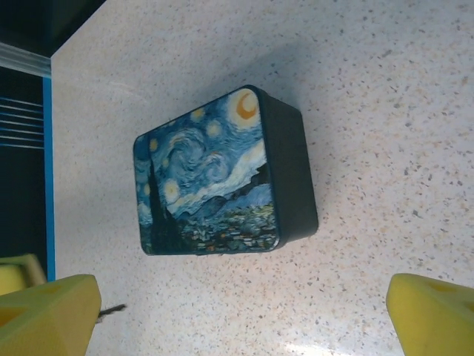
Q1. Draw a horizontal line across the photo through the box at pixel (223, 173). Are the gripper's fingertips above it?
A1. No.

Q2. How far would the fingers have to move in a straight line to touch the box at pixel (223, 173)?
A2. 15.2 centimeters.

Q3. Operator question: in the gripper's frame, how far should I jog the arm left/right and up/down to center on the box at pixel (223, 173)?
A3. 1.4 centimeters left, 2.8 centimeters down.

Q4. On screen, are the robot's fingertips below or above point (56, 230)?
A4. Below.

